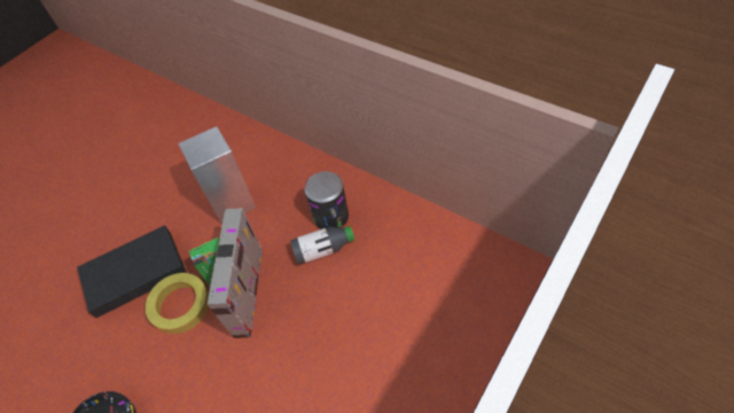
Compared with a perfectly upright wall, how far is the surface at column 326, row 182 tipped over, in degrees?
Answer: 90°
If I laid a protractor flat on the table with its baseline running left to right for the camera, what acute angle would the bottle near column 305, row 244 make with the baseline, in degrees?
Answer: 19°
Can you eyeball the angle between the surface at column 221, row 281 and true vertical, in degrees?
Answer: 90°
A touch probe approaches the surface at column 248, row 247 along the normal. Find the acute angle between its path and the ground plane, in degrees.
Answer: 0°
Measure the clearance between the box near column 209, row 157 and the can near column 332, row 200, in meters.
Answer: 0.128 meters
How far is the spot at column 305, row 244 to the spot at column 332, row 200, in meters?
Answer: 0.099 meters
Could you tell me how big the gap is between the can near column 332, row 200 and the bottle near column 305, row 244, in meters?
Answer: 0.008 meters
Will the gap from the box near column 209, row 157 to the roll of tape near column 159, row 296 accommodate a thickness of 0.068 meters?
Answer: yes
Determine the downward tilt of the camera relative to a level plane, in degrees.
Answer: 54°
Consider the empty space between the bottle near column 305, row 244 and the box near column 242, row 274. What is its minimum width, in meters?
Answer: 0.063 meters
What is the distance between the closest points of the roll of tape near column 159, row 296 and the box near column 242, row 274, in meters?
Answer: 0.057 meters
